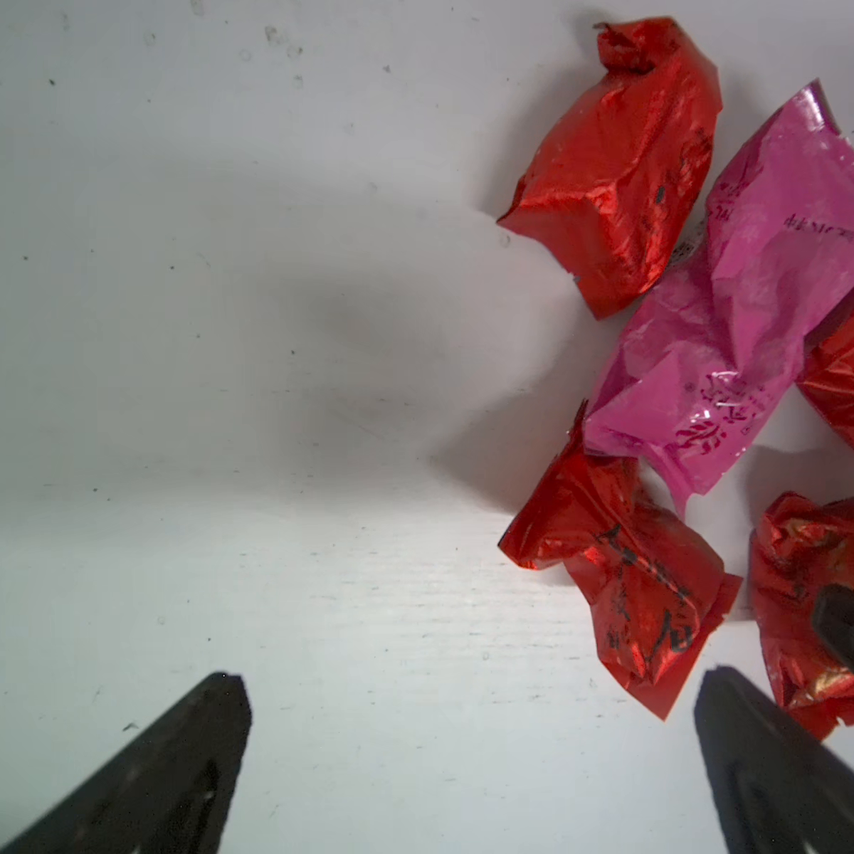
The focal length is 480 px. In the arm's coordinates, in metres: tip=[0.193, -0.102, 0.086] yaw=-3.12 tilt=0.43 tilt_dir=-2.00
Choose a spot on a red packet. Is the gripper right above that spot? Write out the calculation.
Red packet: at (647, 571)
Going straight down, the gripper lands at: (436, 553)
Gap right in the picture ≈ 0.054 m
Gap up in the picture ≈ 0.008 m (measured parallel to the ground, though from here the point appears below the landing spot)
Picture right, in the arm's axes = (cos(yaw), sin(yaw)) = (cos(-3.12), sin(-3.12)) = (-1.000, -0.022)
Picture up, in the arm's axes = (-sin(yaw), cos(yaw)) = (0.022, -1.000)
Move = gap right × picture right + gap up × picture up = 0.054 × (-1.000, -0.022) + 0.008 × (0.022, -1.000) = (-0.054, -0.009) m
Goal = tip + move = (0.193, -0.102) + (-0.054, -0.009) = (0.139, -0.111) m
Distance to move = √((-0.054)² + (-0.009)²) = 0.055 m
Lined up (within 0.02 m)? 0.055 ≥ 0.02, so no
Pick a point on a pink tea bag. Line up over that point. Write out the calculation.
Pink tea bag: at (704, 366)
Going straight down, the gripper lands at: (436, 553)
Gap right in the picture ≈ 0.075 m
Gap up in the picture ≈ 0.061 m
Picture right, in the arm's axes = (cos(yaw), sin(yaw)) = (cos(-3.12), sin(-3.12)) = (-1.000, -0.022)
Picture up, in the arm's axes = (-sin(yaw), cos(yaw)) = (0.022, -1.000)
Move = gap right × picture right + gap up × picture up = 0.075 × (-1.000, -0.022) + 0.061 × (0.022, -1.000) = (-0.074, -0.063) m
Goal = tip + move = (0.193, -0.102) + (-0.074, -0.063) = (0.119, -0.165) m
Distance to move = √((-0.074)² + (-0.063)²) = 0.097 m
Lined up already (within 0.02 m)? 0.097 ≥ 0.02, so no
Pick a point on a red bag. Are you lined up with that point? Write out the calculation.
Red bag: at (609, 188)
Going straight down, the gripper lands at: (436, 553)
Gap right in the picture ≈ 0.048 m
Gap up in the picture ≈ 0.110 m
Picture right, in the arm's axes = (cos(yaw), sin(yaw)) = (cos(-3.12), sin(-3.12)) = (-1.000, -0.022)
Picture up, in the arm's axes = (-sin(yaw), cos(yaw)) = (0.022, -1.000)
Move = gap right × picture right + gap up × picture up = 0.048 × (-1.000, -0.022) + 0.110 × (0.022, -1.000) = (-0.046, -0.111) m
Goal = tip + move = (0.193, -0.102) + (-0.046, -0.111) = (0.147, -0.213) m
Distance to move = √((-0.046)² + (-0.111)²) = 0.120 m
Lined up (within 0.02 m)? 0.120 ≥ 0.02, so no
